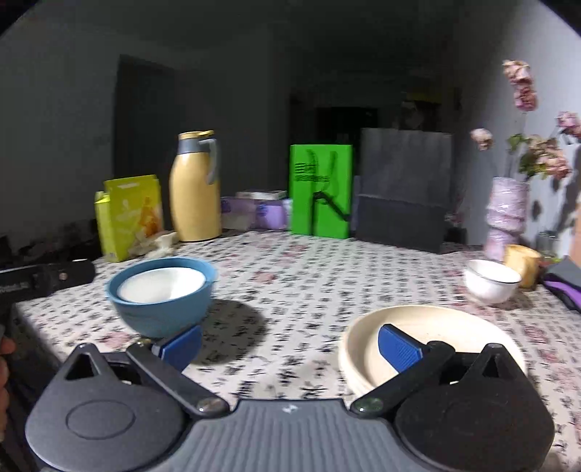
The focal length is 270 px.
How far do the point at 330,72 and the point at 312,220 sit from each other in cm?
402.9

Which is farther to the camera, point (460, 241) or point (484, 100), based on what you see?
point (460, 241)

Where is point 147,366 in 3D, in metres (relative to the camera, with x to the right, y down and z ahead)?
(-0.044, 0.032, 0.070)

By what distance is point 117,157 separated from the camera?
7.806 ft

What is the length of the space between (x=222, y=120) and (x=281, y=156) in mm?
978

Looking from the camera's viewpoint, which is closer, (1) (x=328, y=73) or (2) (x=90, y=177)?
(2) (x=90, y=177)

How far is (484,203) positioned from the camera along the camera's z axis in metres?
1.470

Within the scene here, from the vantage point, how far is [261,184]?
3027 mm

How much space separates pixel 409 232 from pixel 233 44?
323.8 cm

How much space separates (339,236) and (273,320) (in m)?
0.477

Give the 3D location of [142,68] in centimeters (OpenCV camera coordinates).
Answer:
(-179.8, -234.1, 226.7)

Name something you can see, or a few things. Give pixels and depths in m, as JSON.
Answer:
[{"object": "small white bowl", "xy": [490, 283], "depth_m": 0.361}, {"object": "yellow cup", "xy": [523, 263], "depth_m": 0.425}, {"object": "cream plate", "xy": [429, 333], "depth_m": 0.308}]

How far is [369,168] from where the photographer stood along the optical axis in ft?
2.320

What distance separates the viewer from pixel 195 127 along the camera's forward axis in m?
2.872

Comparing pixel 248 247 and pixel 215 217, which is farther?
pixel 215 217

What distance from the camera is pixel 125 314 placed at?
0.867ft

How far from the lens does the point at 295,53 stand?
298.9 centimetres

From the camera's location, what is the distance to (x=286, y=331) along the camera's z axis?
348 millimetres
